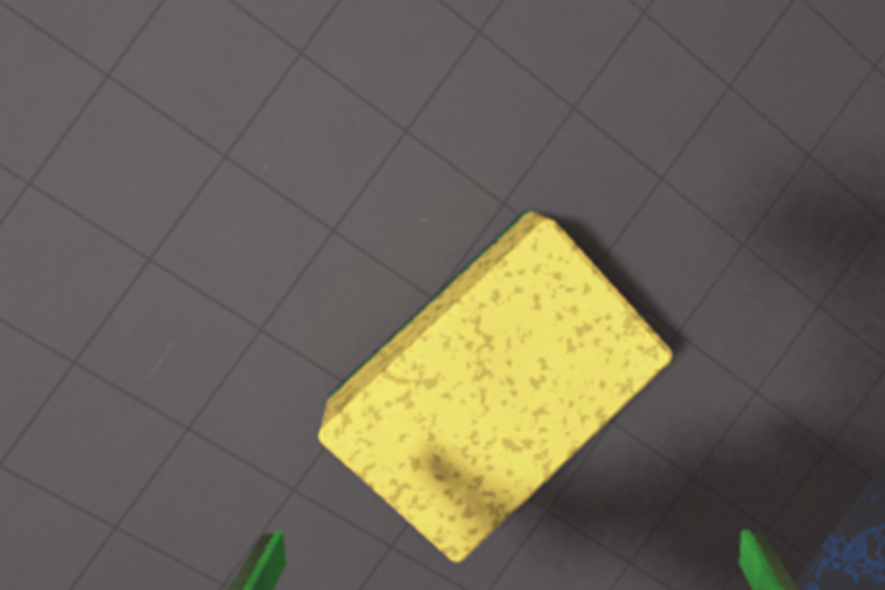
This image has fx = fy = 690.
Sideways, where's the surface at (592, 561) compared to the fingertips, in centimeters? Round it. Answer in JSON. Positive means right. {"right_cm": 3}
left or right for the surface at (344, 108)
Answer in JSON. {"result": "left"}
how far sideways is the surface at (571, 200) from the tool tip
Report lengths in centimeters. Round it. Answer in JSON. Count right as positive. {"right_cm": 2}
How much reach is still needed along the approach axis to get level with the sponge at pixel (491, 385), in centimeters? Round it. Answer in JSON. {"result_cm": 8}
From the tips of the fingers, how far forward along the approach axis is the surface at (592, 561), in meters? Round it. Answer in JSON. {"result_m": 0.12}
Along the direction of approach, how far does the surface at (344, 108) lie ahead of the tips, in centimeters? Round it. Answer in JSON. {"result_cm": 11}
